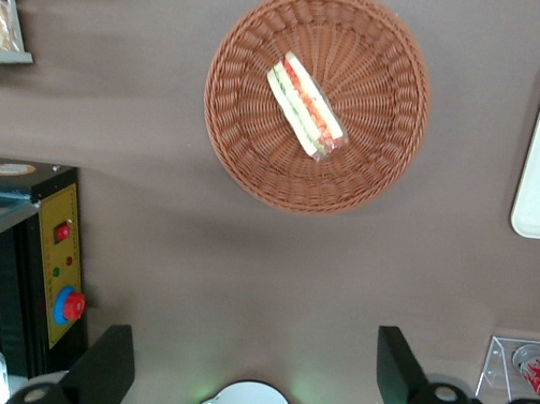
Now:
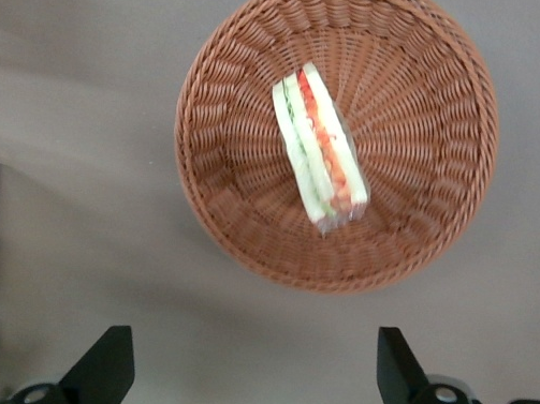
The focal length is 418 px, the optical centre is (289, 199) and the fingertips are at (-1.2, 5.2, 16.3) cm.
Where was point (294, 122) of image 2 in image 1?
[286, 94]
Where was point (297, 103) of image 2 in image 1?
[286, 81]
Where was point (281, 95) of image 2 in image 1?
[274, 78]
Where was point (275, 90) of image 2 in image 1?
[269, 75]
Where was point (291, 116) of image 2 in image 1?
[283, 90]
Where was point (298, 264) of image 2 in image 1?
[308, 196]
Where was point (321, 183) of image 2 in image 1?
[311, 130]
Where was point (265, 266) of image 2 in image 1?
[285, 201]
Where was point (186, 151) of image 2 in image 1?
[215, 129]
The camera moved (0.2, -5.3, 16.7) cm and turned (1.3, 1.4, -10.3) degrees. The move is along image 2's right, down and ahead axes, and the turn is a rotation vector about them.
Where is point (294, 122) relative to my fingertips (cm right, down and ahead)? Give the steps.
Same point in image 1: (286, 94)
Lens distortion: small
Without the rotation = (286, 94) rotated by (-1.3, -1.4, 10.3) degrees = (294, 104)
Disparity in y = 104 - 122 = -18 px
Pixels from centre = 104 - 199 = -95 px
Depth = (focal length * move down - pixels from centre * move ahead) / disparity = (418 * (-5.3) - (-95) * 16.7) / (-18) = (-2215.4 - (-1586.5)) / (-18) = -628.9 / (-18) = 34.9 cm
Right of the camera = (x - centre x) * depth / focal length = (294 - 289) * 34.9 / 418 = 0.4 cm
Down from the camera = (y - centre y) * depth / focal length = (122 - 199) * 34.9 / 418 = -6.4 cm
Offset = (right, down, depth) - fingertips = (0.4, -6.4, 34.9) - (-1.2, 5.2, 16.3) = (1.6, -11.6, 18.6) cm
If I closed now, would that point be between the fingertips? no
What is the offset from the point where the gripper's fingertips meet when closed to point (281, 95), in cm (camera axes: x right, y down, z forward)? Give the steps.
Same point in image 1: (274, 78)
Lens distortion: small
Without the rotation = (274, 78) rotated by (-1.3, -1.4, 10.3) degrees = (285, 86)
Disparity in y = 86 - 95 = -9 px, too small to triangulate
Depth: about 37.9 cm
Right of the camera = (x - centre x) * depth / focal length = (281 - 289) * 37.9 / 418 = -0.7 cm
Down from the camera = (y - centre y) * depth / focal length = (95 - 199) * 37.9 / 418 = -9.4 cm
Offset = (right, down, depth) - fingertips = (-0.7, -9.4, 37.9) - (-1.2, 5.2, 16.3) = (0.5, -14.6, 21.6) cm
If I closed now, would that point be between the fingertips? no
